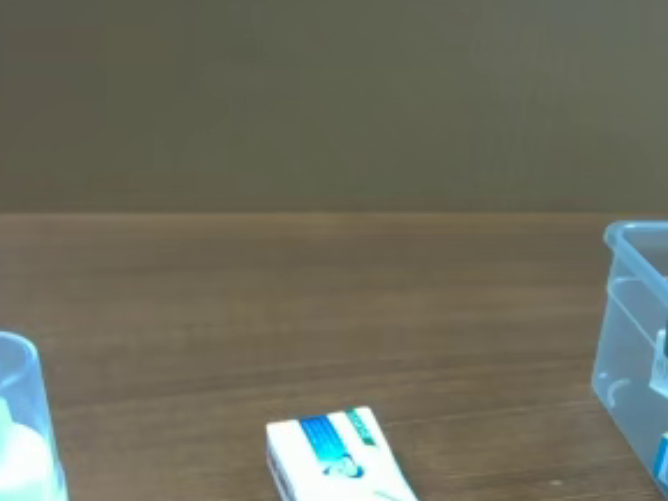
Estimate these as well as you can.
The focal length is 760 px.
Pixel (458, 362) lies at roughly 44.3 cm from the camera.
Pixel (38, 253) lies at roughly 55.1 cm from the camera.
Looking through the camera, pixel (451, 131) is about 61.3 cm away.
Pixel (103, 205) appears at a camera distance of 61.0 cm.
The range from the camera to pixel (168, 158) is 59.9 cm.
